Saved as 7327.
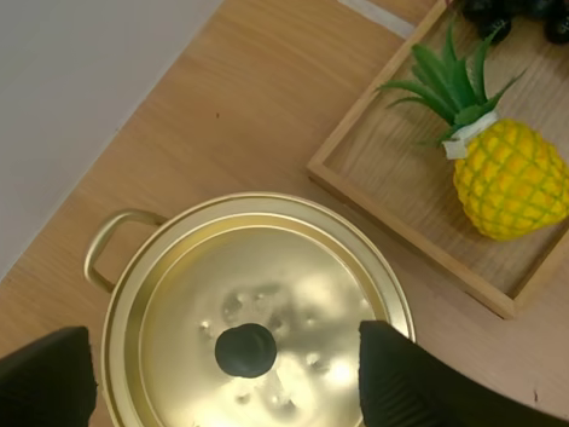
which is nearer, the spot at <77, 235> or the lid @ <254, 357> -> the lid @ <254, 357>
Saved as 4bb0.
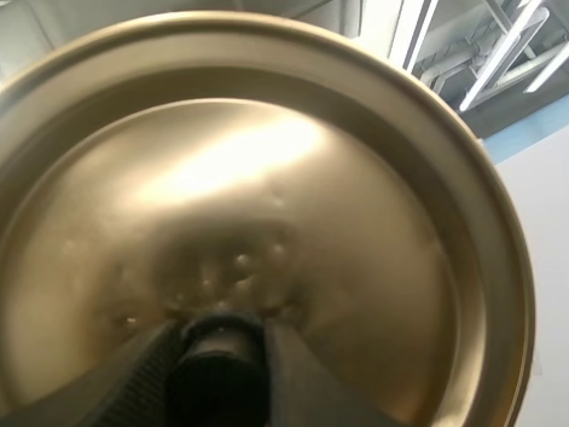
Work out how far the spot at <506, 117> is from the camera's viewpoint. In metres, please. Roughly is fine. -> 4.59 m
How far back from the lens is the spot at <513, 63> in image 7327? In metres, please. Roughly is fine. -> 0.32 m
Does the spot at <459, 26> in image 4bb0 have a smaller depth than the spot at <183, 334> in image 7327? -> nope
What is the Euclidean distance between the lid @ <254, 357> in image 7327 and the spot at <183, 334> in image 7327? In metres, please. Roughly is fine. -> 0.05 m
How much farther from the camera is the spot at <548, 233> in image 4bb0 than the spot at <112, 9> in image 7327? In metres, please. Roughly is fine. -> 0.19 m
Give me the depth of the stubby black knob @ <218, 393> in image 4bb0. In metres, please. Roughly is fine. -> 0.10 m
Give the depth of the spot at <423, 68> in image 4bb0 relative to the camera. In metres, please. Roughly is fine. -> 4.01 m
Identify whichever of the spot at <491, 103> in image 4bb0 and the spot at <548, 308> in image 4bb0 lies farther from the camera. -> the spot at <491, 103> in image 4bb0
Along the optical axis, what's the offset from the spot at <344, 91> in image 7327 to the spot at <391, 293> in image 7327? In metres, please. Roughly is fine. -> -0.11 m
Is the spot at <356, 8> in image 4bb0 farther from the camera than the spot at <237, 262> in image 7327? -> yep
